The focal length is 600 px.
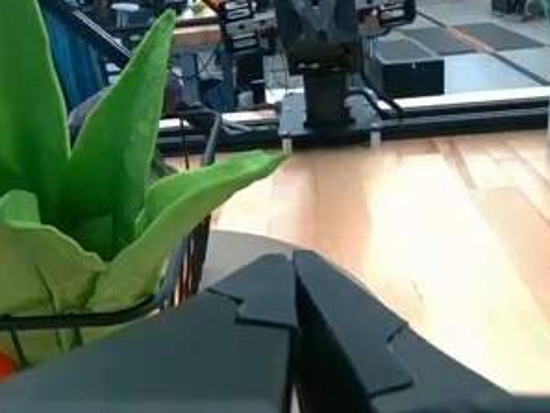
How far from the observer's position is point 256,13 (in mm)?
605

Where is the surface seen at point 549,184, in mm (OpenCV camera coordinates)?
(262, -22, 591)

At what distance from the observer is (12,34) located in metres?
0.152

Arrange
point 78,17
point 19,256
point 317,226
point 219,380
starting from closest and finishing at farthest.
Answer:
point 219,380
point 19,256
point 317,226
point 78,17

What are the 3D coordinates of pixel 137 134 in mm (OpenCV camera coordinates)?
(-39, -20, 165)

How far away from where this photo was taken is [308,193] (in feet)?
2.044

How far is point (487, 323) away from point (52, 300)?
0.305 m

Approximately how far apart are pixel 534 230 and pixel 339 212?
16.6 cm

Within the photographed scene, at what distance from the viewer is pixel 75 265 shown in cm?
16.0

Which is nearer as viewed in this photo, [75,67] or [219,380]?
[219,380]

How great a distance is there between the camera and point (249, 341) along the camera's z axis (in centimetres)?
7.1

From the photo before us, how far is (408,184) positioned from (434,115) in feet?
0.678

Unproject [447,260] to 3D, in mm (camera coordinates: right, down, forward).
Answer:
(132, 41, 476)

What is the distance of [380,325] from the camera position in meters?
0.077

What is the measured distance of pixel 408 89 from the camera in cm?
250.7

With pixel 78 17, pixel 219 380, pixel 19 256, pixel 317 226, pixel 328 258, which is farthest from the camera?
pixel 78 17

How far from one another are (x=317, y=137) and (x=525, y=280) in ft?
1.163

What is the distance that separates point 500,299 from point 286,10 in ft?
1.034

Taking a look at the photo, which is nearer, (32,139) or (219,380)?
(219,380)

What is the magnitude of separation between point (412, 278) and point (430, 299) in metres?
0.030

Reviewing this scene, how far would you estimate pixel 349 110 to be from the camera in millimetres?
763

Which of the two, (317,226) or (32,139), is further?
(317,226)

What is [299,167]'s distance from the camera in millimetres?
695
